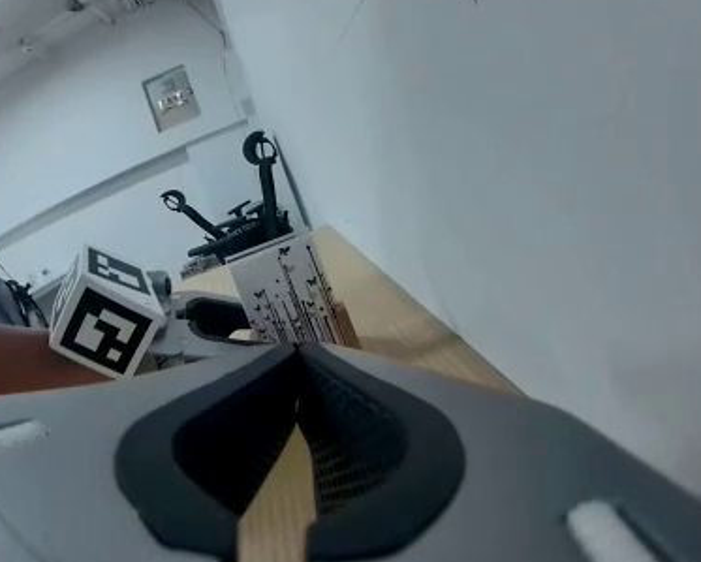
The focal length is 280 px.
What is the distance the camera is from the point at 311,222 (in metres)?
1.339

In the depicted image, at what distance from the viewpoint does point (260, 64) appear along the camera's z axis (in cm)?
71.3

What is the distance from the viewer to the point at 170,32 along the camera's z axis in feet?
5.267

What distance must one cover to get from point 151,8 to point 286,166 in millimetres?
2392

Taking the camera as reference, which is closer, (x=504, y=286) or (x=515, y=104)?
(x=515, y=104)

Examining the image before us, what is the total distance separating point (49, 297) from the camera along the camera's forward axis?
224.8 centimetres

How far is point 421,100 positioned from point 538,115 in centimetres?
8.7

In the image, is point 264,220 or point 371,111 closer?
point 371,111

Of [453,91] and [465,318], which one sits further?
[465,318]

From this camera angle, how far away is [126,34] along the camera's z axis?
4.821 ft

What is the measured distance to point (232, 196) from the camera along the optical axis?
2.419 m

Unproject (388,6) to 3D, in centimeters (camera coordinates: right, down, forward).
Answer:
(3.2, -17.0, 12.9)

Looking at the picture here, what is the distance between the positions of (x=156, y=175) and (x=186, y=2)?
68.66 inches

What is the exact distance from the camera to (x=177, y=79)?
6.009 ft

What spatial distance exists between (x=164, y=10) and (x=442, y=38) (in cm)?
318.7

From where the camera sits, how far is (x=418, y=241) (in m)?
0.285

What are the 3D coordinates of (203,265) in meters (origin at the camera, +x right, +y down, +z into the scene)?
(-1.328, -0.095, 2.390)

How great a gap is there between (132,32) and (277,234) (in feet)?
8.442

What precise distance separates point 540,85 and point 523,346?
163 millimetres

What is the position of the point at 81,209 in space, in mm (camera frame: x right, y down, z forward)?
(-2733, -585, 2072)

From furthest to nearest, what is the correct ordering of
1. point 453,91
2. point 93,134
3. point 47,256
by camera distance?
point 47,256, point 93,134, point 453,91

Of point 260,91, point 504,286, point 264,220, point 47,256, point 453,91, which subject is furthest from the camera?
point 47,256

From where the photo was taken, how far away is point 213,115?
2069 mm
